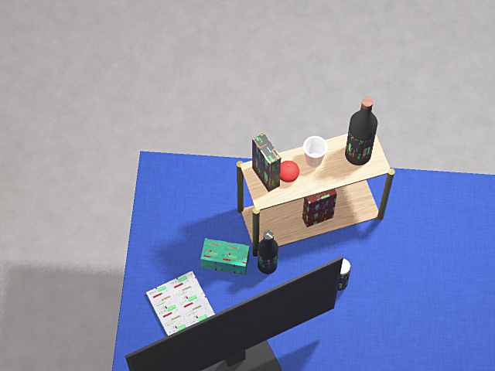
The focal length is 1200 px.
Prompt: What distance separates the book at (180, 303) from the camera? No need to be exact.
Response: ~12 feet.

Prompt: What distance separates the bottle at (361, 134) from the camera? No need to be exact.
Response: ~11 feet.

Prompt: What distance separates the surface at (84, 260) from the camera? No need to be exact.
Response: ~15 feet.

Prompt: What distance separates the box at (266, 162) from the camera? No need to be exact.
Response: ~11 feet.

